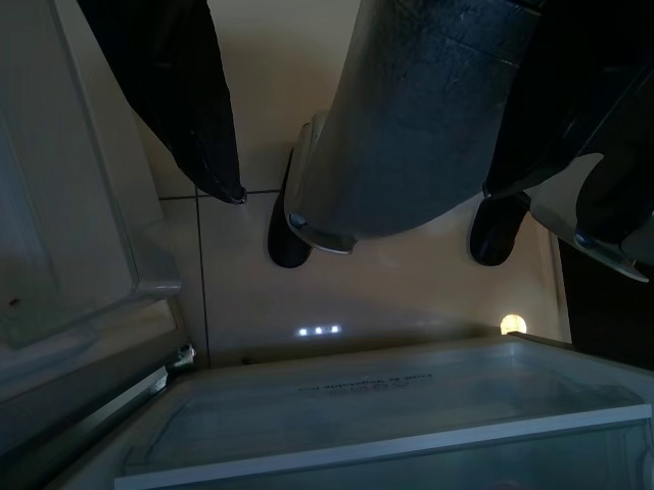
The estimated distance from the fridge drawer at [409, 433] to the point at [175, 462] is eighteen centimetres.
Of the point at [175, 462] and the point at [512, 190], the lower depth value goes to the point at [512, 190].
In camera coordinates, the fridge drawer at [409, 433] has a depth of thirty-two centimetres.
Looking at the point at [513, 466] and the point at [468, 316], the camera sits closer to the point at [513, 466].
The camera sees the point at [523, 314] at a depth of sixty-six centimetres.
